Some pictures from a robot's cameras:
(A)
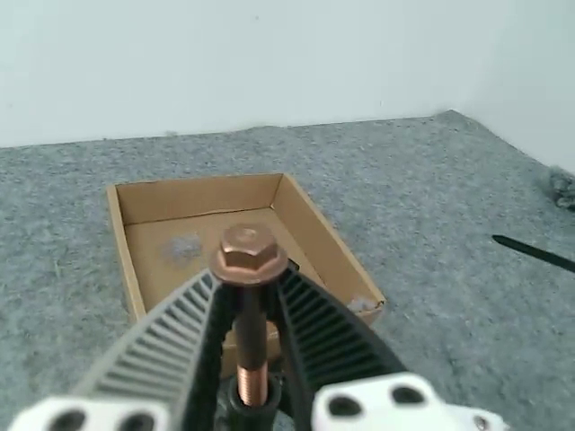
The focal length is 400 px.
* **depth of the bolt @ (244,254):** 11 centimetres.
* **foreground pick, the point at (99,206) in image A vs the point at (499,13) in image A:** The point at (99,206) in image A.
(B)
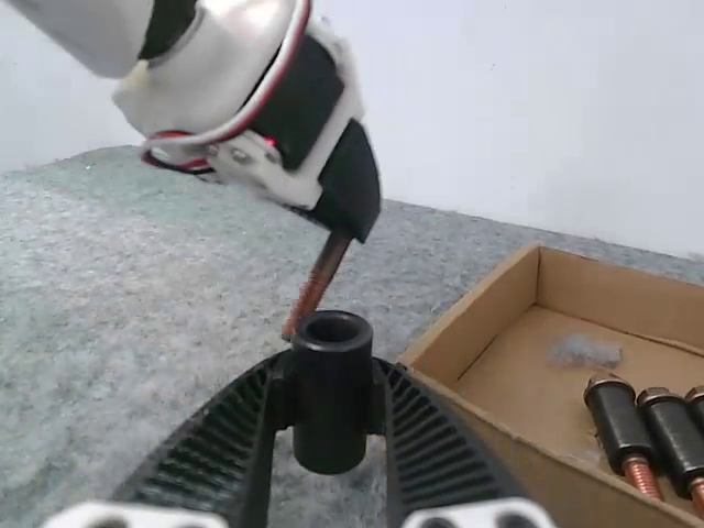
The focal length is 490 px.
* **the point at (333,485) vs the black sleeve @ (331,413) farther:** The point at (333,485).
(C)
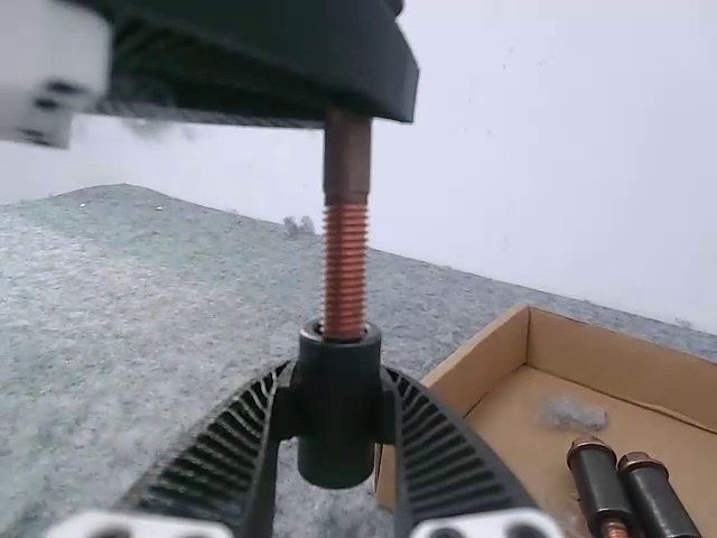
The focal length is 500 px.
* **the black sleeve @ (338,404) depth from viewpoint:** 11 centimetres.
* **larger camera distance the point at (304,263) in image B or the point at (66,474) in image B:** The point at (304,263) in image B.
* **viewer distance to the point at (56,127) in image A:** 39 centimetres.
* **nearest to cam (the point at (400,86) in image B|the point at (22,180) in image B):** The point at (400,86) in image B.
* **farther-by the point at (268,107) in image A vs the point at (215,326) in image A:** 41 centimetres.
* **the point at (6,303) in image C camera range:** 35 centimetres.
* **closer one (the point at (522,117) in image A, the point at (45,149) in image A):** The point at (45,149) in image A.
